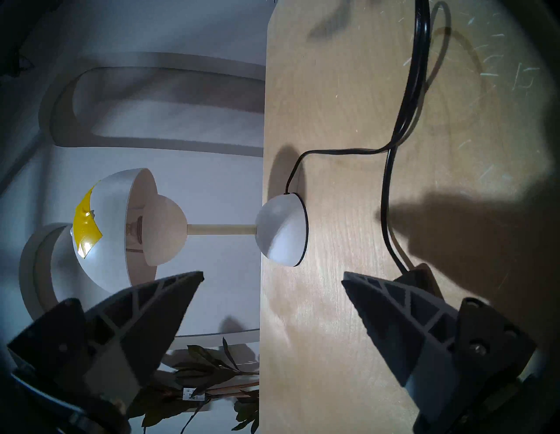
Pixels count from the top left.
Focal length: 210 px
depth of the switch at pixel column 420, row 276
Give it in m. 0.133
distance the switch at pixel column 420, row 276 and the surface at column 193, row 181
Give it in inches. 64.4
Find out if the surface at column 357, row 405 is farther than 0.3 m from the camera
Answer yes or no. No.
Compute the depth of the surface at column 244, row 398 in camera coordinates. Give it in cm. 126.0
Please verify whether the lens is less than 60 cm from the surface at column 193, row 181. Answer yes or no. No.
